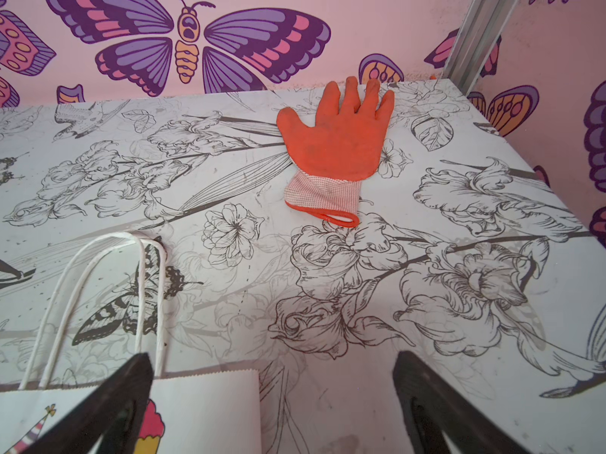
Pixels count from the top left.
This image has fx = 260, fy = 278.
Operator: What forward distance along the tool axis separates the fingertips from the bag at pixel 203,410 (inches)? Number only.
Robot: 0.9
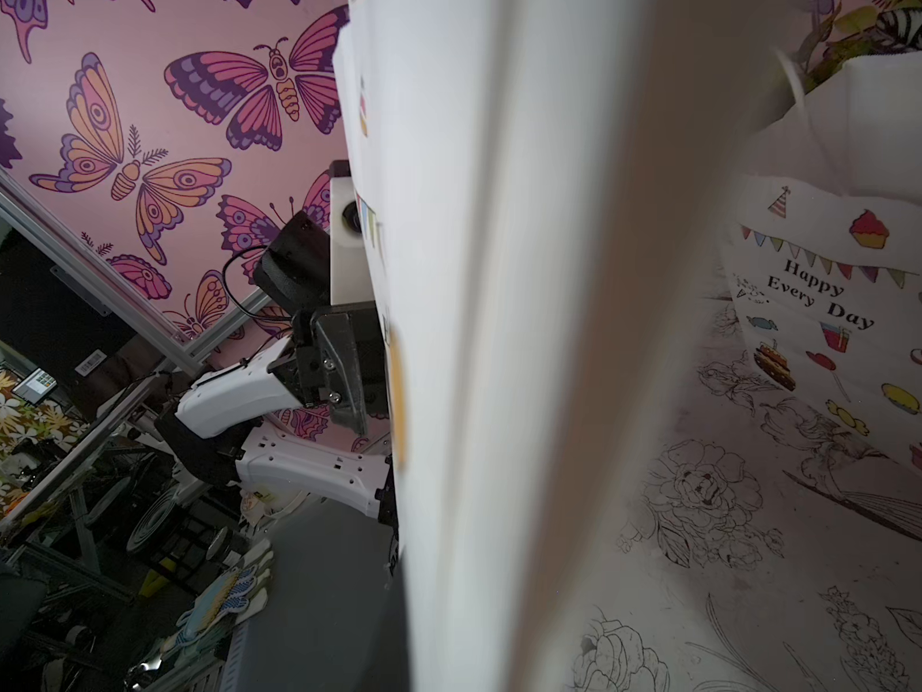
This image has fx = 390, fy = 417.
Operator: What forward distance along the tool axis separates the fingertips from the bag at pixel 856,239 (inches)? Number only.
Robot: 8.0
